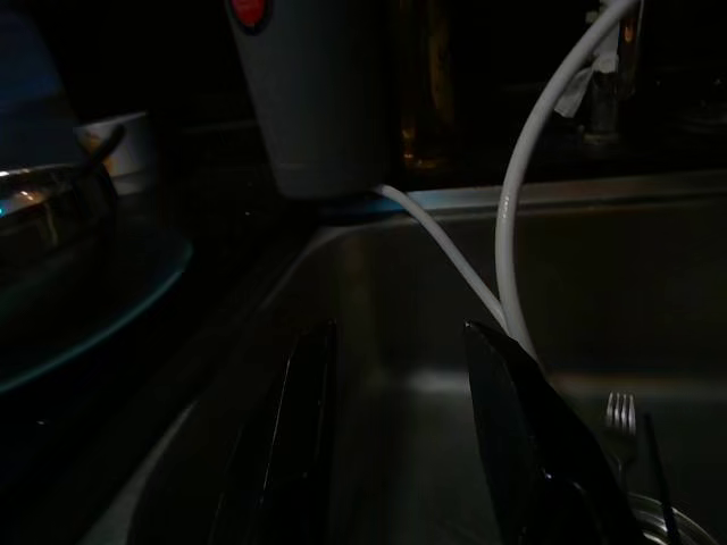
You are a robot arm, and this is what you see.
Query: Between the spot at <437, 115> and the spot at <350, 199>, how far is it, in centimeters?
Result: Approximately 11.2 centimeters.
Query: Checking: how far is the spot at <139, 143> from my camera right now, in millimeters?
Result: Approximately 536 millimeters.
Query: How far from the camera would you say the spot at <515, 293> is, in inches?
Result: Approximately 10.9 inches.
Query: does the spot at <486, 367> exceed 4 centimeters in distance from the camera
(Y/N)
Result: Y.
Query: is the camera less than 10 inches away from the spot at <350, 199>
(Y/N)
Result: N.
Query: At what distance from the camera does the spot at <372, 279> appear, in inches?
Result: Approximately 16.8 inches.
